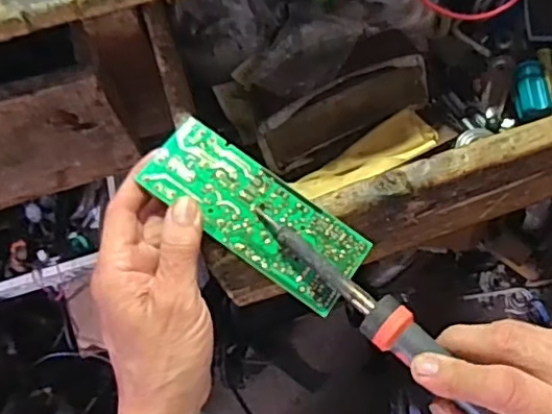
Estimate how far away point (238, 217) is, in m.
0.377
